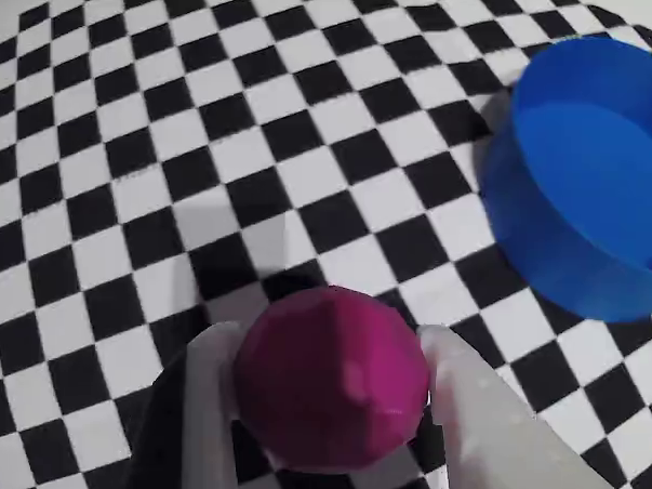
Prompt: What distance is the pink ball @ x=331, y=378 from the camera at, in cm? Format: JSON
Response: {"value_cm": 9.6}

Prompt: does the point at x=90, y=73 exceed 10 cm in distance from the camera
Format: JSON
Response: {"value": true}

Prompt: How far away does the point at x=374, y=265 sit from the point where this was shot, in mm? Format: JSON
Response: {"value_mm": 195}

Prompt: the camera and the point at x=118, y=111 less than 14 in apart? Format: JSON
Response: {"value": true}

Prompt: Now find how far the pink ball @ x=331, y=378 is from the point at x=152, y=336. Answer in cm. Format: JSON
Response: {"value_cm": 10.6}

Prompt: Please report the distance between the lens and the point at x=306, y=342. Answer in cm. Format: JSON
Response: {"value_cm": 10.1}

